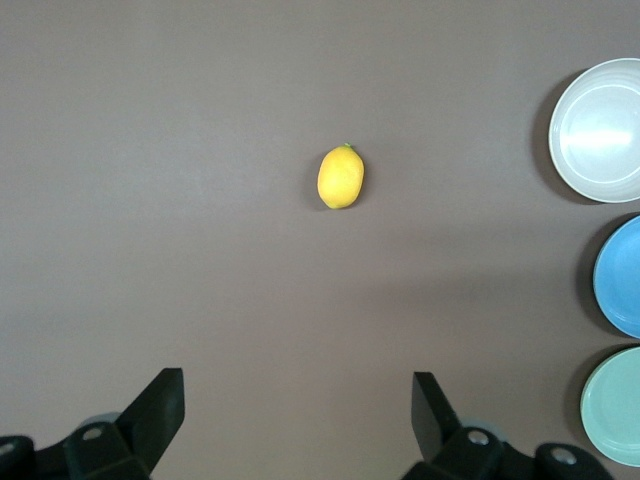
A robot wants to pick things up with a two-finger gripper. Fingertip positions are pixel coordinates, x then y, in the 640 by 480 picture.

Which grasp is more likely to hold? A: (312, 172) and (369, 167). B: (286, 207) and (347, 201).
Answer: A

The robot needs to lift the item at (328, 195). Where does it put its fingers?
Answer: [[310, 175], [369, 175]]

